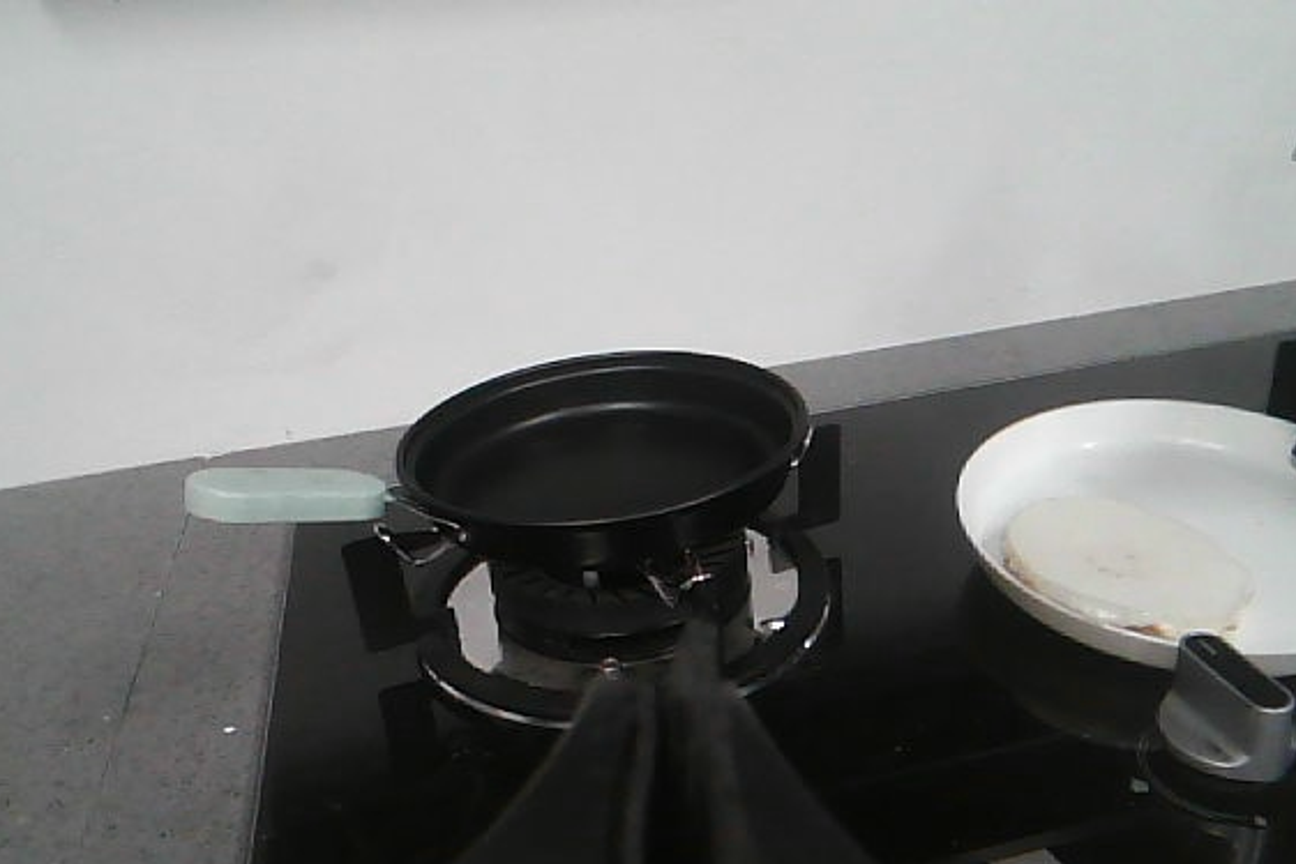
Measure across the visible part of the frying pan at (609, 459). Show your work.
Actual size ≈ 21.2 cm
Edges: (191, 478), (801, 453)
Size in the image = √((801 - 191)² + (478 - 453)²) = 611 px
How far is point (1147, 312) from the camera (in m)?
0.812
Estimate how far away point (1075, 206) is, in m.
0.769
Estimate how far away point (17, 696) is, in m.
0.479
